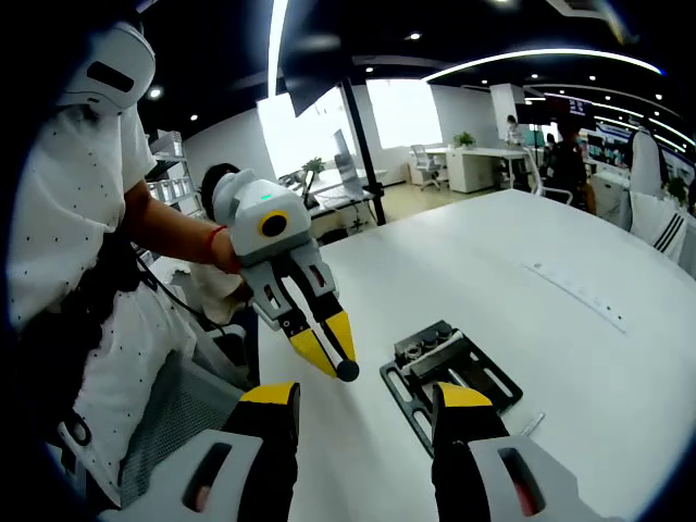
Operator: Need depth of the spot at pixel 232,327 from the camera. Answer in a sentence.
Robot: Seen from the camera, the spot at pixel 232,327 lies at a depth of 77.1 cm.
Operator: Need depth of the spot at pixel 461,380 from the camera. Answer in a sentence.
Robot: Seen from the camera, the spot at pixel 461,380 lies at a depth of 22.6 cm.
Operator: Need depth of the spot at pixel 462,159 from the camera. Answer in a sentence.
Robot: Seen from the camera, the spot at pixel 462,159 lies at a depth of 296.7 cm.
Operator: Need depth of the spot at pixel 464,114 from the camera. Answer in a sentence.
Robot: Seen from the camera, the spot at pixel 464,114 lies at a depth of 399.4 cm.
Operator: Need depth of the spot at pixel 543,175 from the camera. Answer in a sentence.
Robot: Seen from the camera, the spot at pixel 543,175 lies at a depth of 161.0 cm.
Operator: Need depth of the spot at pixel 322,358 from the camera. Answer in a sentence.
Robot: Seen from the camera, the spot at pixel 322,358 lies at a depth of 17.9 cm.
